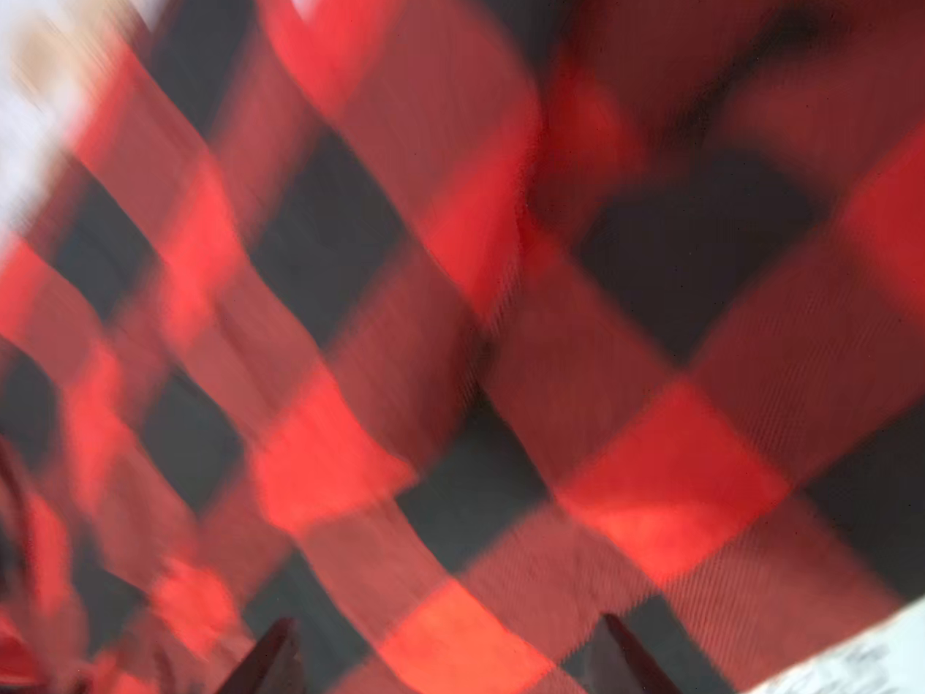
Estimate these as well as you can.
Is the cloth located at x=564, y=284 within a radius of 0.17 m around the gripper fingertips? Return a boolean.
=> True
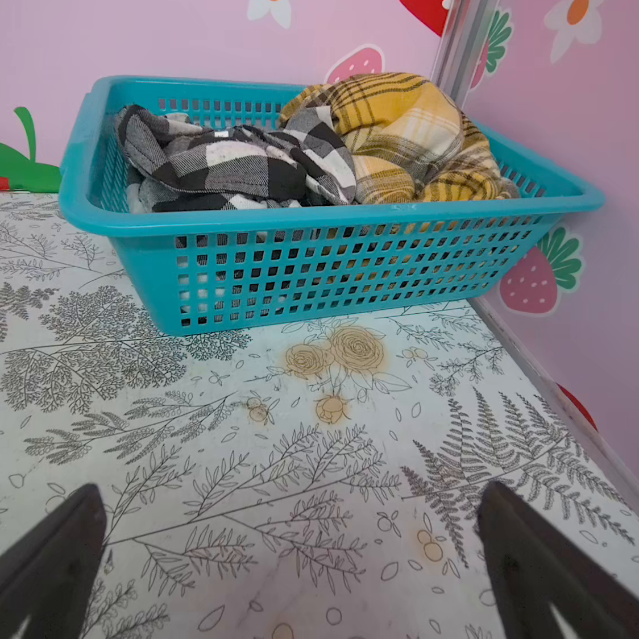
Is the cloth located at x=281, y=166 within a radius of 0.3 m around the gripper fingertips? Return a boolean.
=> True
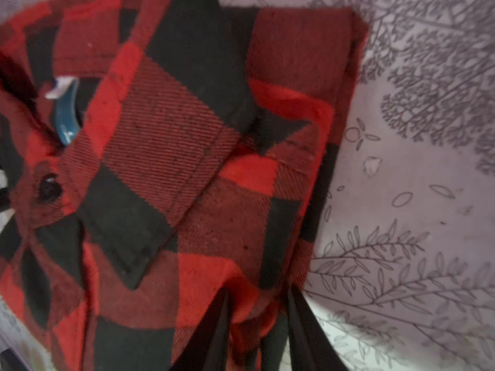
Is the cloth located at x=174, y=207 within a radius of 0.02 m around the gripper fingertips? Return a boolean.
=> False
